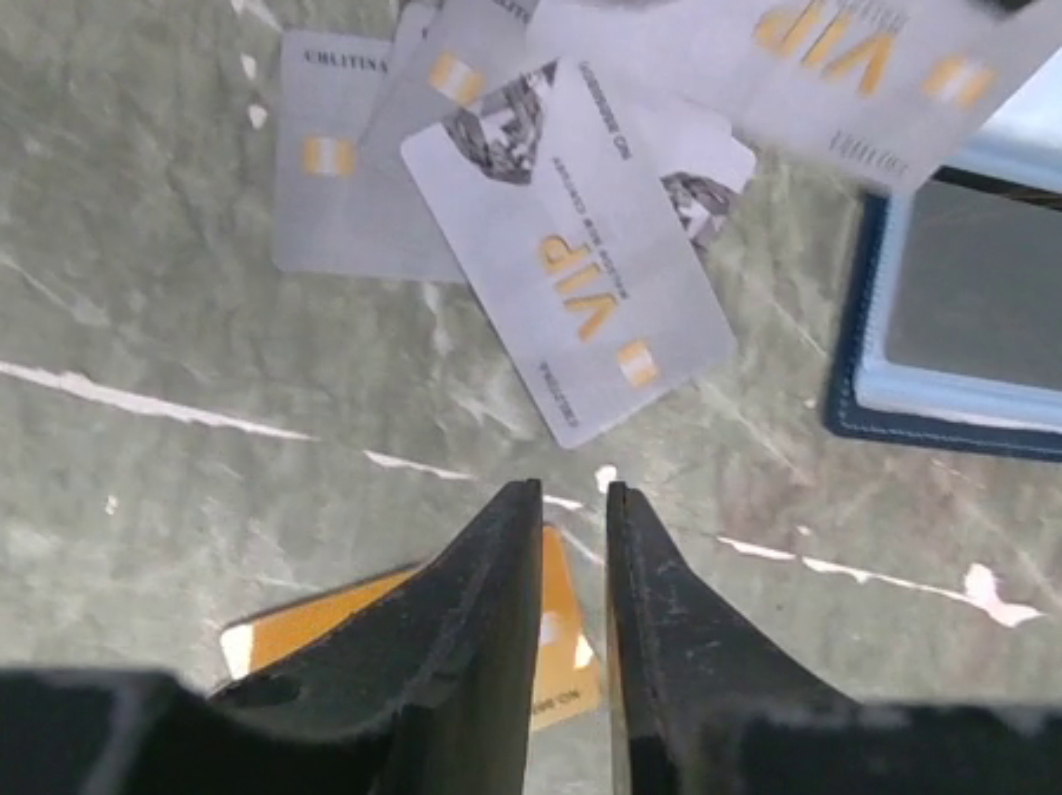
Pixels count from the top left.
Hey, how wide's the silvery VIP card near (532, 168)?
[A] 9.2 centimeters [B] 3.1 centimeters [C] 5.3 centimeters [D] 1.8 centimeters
[C]
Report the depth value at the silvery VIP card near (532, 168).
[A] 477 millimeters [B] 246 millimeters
[B]
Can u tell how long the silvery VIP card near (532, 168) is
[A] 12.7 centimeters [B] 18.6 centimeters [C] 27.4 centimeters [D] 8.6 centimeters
[D]
